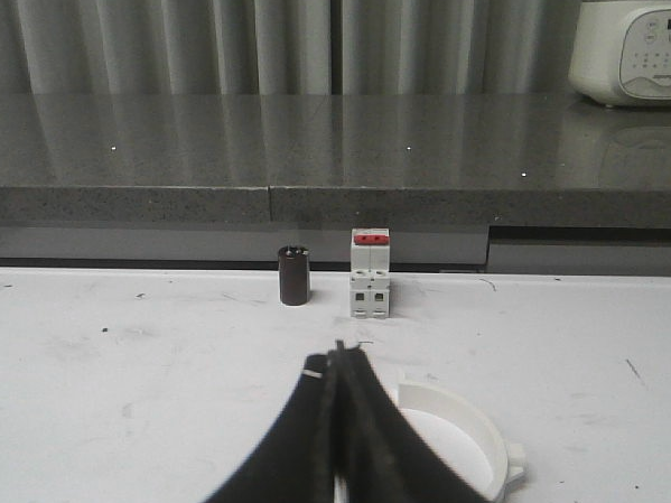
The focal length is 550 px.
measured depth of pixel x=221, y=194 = 21.9in.
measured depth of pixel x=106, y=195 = 22.3in.
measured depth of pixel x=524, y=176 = 22.7in.
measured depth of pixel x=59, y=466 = 13.7in.
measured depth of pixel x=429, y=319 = 19.7in.
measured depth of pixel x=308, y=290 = 20.9in.
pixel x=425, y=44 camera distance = 44.2in.
